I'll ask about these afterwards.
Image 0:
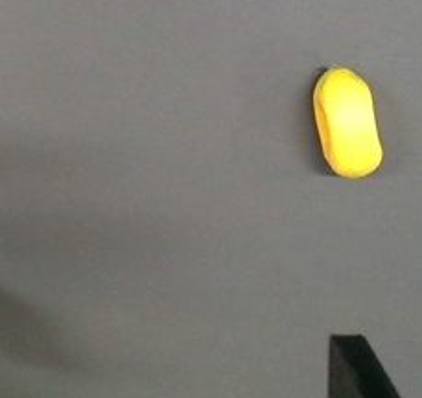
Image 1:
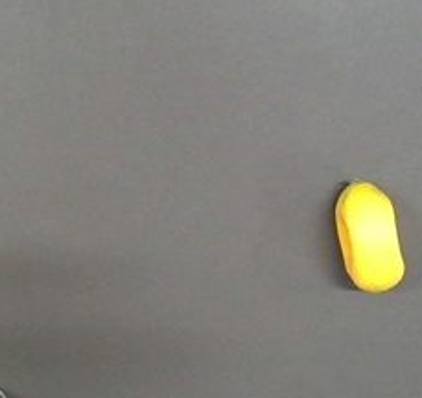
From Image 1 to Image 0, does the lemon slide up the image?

Yes.

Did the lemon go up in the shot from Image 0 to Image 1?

No.

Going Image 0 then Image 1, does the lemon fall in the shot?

Yes.

